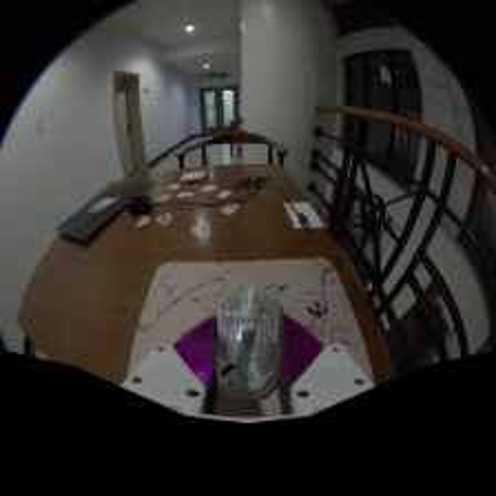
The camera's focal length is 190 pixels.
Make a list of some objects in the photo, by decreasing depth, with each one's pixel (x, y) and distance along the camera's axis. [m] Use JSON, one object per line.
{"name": "wooden chair", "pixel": [235, 133], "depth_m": 1.173}
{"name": "black cable", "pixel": [253, 182], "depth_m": 0.515}
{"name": "white paper sheet", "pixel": [302, 207], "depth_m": 0.416}
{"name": "small paper sticker", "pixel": [231, 209], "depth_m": 0.406}
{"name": "black laptop", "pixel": [94, 215], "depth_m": 0.394}
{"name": "black power adapter", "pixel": [138, 207], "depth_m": 0.392}
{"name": "small paper sticker", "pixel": [164, 218], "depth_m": 0.386}
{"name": "small paper sticker", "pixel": [145, 220], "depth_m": 0.382}
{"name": "black cable", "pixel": [302, 218], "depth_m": 0.368}
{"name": "small paper sticker", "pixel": [202, 229], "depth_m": 0.350}
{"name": "beige mouse pad", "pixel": [311, 291], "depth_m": 0.240}

